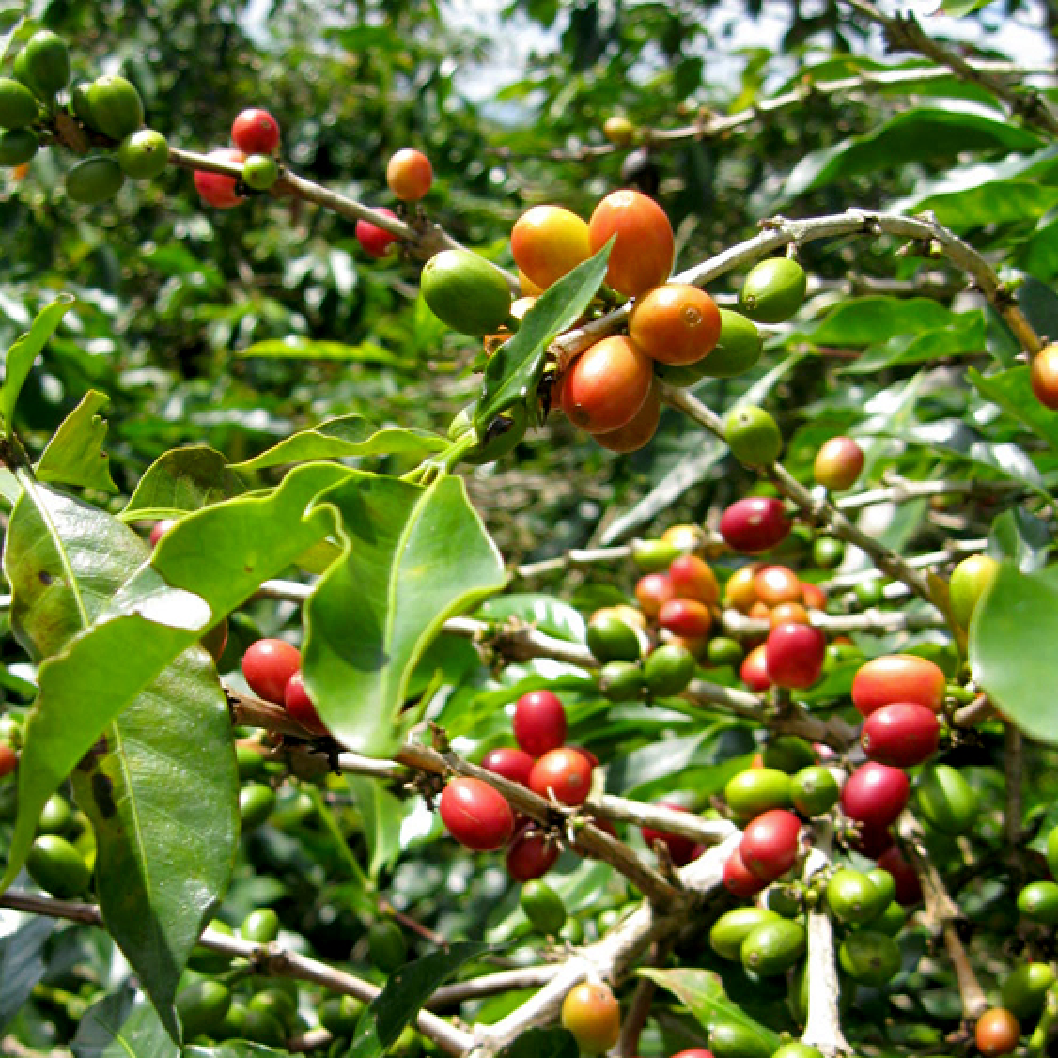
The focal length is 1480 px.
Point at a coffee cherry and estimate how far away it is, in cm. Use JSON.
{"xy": [632, 241], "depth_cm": 22.4}
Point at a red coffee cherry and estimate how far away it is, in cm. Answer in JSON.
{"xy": [899, 683], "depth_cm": 27.2}
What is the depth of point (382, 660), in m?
0.173
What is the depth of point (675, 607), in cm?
34.0
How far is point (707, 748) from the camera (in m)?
0.369
